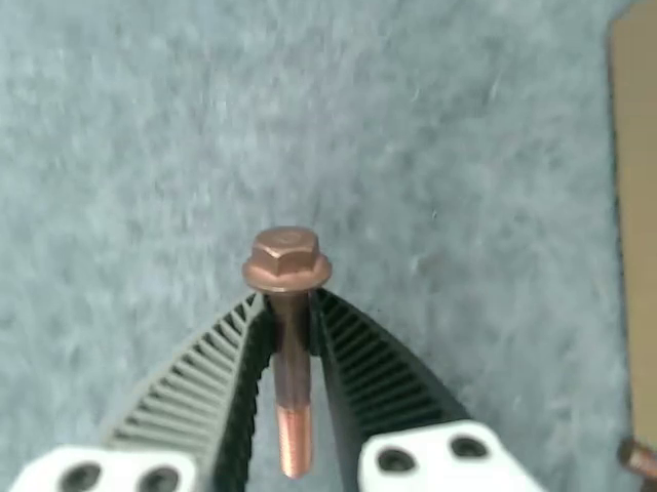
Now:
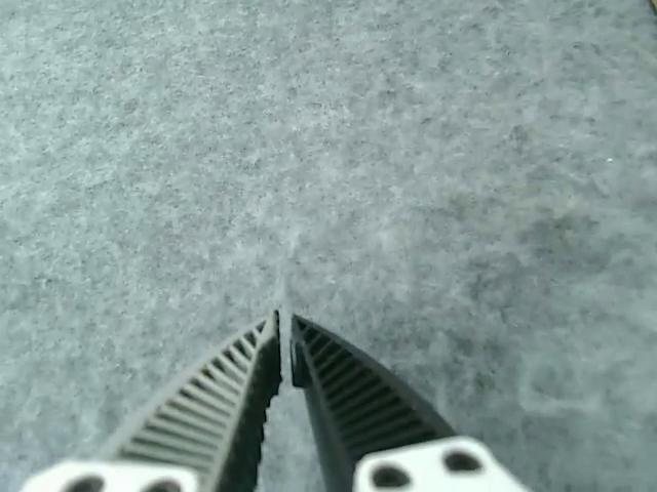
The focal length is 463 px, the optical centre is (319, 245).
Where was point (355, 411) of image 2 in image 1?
on the gripper
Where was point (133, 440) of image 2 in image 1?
on the gripper
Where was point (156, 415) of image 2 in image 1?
on the gripper
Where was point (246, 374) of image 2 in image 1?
on the gripper
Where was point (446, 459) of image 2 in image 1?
on the gripper
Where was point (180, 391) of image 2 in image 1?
on the gripper
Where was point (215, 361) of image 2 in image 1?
on the gripper
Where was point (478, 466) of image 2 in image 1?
on the gripper
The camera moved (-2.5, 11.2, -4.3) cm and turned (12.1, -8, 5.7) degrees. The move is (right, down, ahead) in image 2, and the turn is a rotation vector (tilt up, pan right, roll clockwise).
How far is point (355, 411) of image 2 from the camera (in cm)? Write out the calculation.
Match in image 1: it moves with the camera, so can't triangulate
Depth ≈ 8.8 cm
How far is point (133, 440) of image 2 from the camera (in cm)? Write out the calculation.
Match in image 1: it moves with the camera, so can't triangulate
Depth ≈ 8.1 cm
